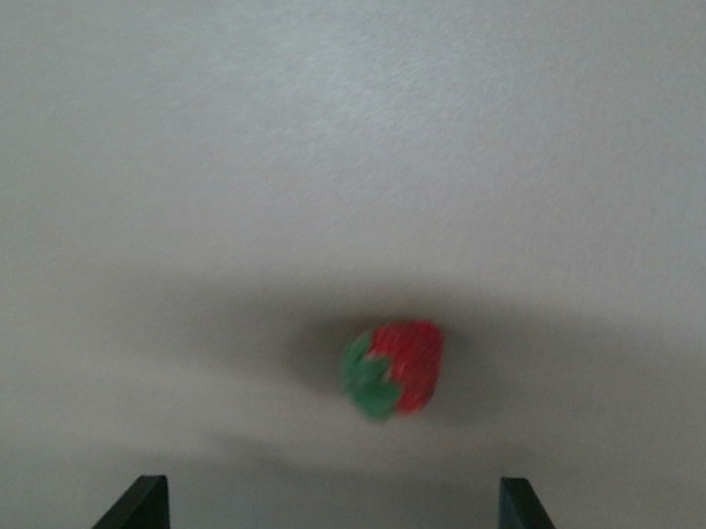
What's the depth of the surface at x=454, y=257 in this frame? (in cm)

19.4 cm

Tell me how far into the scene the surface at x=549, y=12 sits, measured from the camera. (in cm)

18.3 cm

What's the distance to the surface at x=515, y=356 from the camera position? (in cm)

19.8 cm

